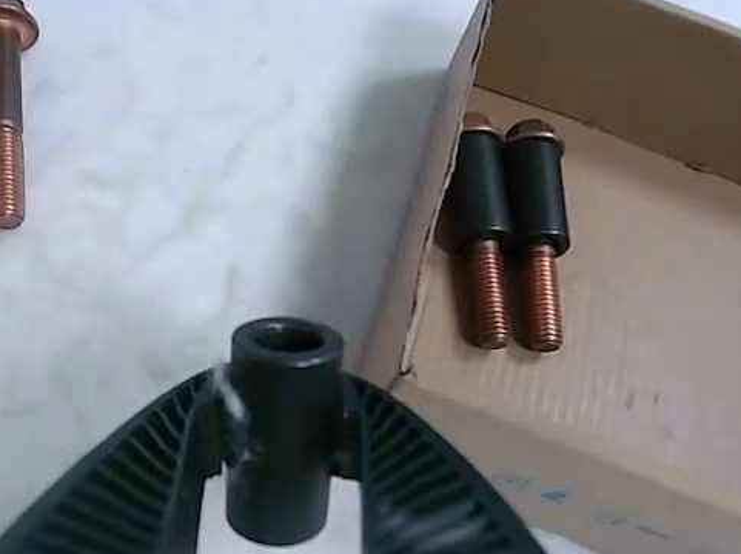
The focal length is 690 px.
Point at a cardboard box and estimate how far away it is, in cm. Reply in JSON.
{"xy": [680, 222], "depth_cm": 24.8}
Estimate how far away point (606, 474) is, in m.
0.153
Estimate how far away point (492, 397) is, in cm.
20.4
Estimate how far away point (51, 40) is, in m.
0.237
